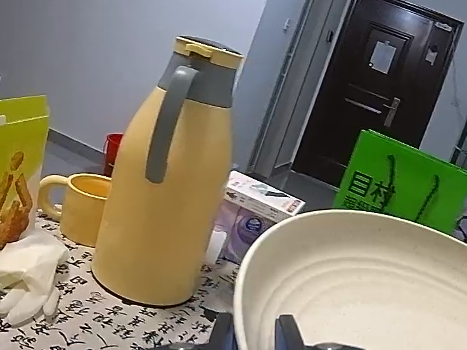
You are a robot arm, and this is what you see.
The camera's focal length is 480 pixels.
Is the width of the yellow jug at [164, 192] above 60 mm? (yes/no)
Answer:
Yes.
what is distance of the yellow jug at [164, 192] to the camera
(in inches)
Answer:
21.1 in.
